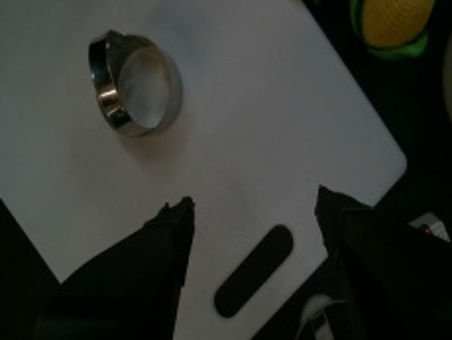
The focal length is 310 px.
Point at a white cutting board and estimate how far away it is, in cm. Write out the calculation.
Position in the image: (272, 114)
Edge pixels: (16, 215), (308, 14)
Span in pixels = √((308 − 16)² + (215 − 14)²) = 354 px
Physical span ≈ 29.1 cm
Distance = focal length × physical span / span in pixels = 310 × 29.1 / 354 = 25.5 cm
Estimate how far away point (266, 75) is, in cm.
25.5
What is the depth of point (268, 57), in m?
0.254
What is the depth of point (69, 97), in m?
0.270
